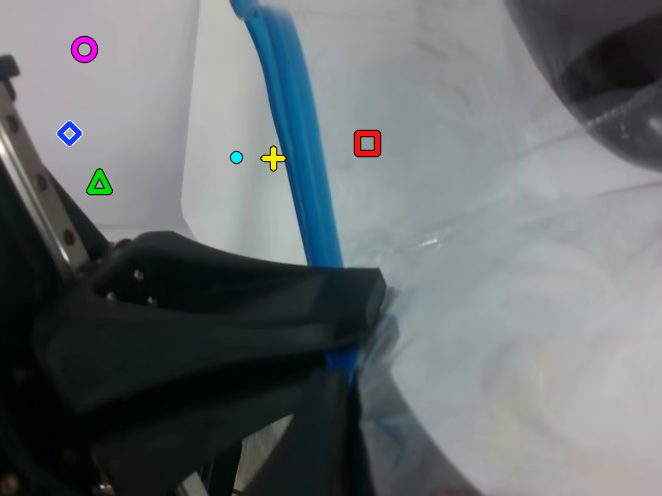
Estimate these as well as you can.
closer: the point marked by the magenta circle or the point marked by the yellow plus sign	The point marked by the yellow plus sign.
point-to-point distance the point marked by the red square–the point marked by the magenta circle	51.3 cm.
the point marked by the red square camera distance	43.8 cm.
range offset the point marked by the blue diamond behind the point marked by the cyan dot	21.3 cm.
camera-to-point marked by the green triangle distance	93.3 cm.
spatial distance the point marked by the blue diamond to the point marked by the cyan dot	34.0 cm.
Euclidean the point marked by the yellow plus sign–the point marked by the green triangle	46.6 cm.
